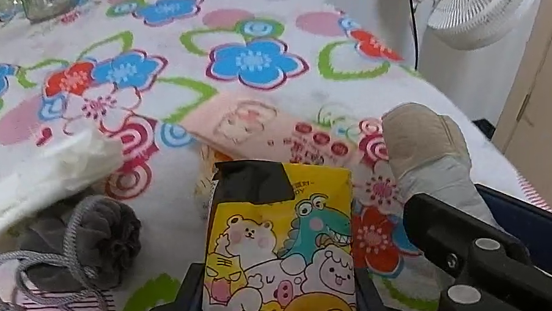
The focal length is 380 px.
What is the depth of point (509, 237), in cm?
8.8
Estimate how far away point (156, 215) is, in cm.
19.3
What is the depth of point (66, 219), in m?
0.150
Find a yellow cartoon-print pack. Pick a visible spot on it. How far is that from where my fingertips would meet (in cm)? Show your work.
Where the fingertips would meet: pixel (274, 275), depth ≈ 13.1 cm
Yellow cartoon-print pack: pixel (279, 297), depth ≈ 10.1 cm
Forward = object depth - fingertip depth = 10.1 - 13.1 = -3.0 cm
Right of the fingertips ≈ 0.1 cm
Down from the fingertips ≈ -0.2 cm
Straight-line distance = sqrt(forward^2 + right^2 + down^2) = sqrt((-3.0)^2 + 0.1^2 + (-0.2)^2) = 3.0 cm
